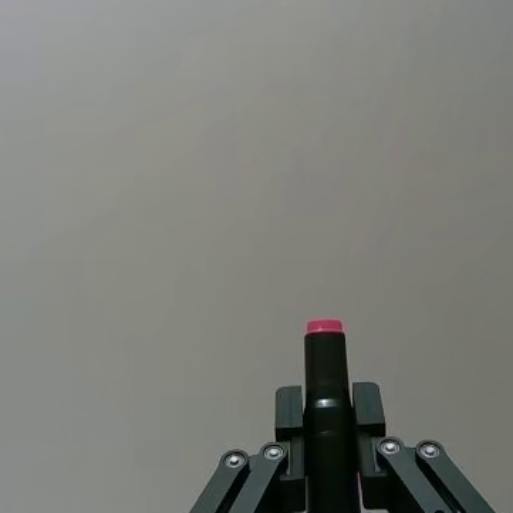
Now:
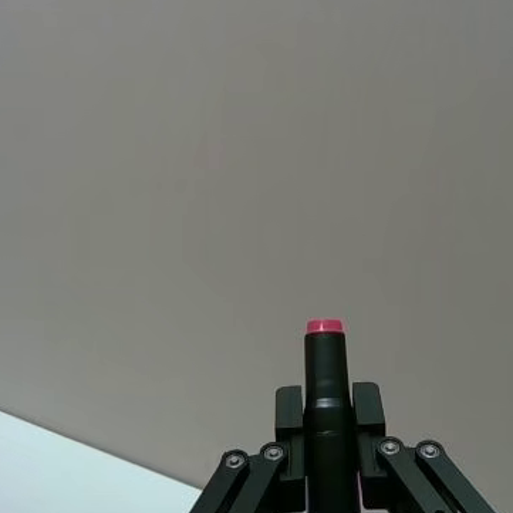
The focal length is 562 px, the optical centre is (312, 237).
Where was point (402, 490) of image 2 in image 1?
on the gripper
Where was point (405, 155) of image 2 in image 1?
[212, 378]
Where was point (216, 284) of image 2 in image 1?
[66, 473]
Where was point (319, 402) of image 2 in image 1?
on the gripper
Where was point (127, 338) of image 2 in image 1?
out of view
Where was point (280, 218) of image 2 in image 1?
[118, 420]
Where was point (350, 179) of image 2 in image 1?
[172, 393]
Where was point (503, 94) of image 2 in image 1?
[279, 339]
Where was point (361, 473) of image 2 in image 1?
on the gripper
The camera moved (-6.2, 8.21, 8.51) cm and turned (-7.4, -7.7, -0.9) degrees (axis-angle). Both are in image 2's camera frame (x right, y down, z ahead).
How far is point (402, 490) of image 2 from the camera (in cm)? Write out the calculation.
Same point in image 1: it moves with the camera, so can't triangulate
Depth ~ 12.6 cm
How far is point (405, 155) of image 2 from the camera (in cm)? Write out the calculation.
Same point in image 1: (212, 378)
Lens distortion: small
Without the rotation = (212, 378) rotated by (7.4, 7.7, 0.9) degrees = (288, 300)
Parallax in y = 300 - 155 = 145 px
Pixels from centre = 300 - 237 = 63 px
Depth = (focal length * move down - pixels from centre * move ahead) / parallax = (562 * 8.21 - 63 * 8.51) / 145 = (4614.02 - 536.13) / 145 = 4077.89 / 145 = 28.1 cm
